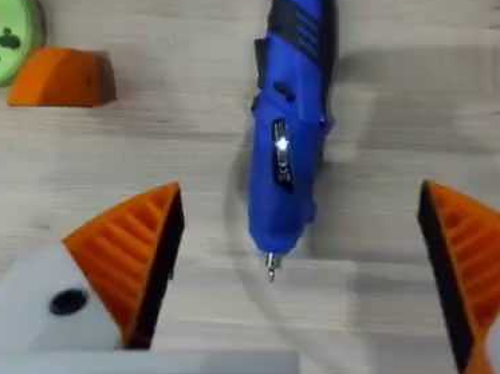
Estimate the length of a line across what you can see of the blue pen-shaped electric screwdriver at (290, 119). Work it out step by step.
True size ≈ 5.4 cm
Endpoints: (253, 118), (331, 121)
Size in pixels = √((331 - 253)² + (121 - 118)²) = 78 px
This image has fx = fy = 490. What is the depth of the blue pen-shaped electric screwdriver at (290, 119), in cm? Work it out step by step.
Depth = focal length · true size / size in pixels = 490 · 5.4 / 78 = 33.9 cm
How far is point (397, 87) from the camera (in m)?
0.364
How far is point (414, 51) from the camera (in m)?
0.360
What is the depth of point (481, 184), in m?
0.371
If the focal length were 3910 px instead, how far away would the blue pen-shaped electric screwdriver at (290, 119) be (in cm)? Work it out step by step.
Depth = focal length · true size / size in pixels = 3910 · 5.4 / 78 = 270.7 cm
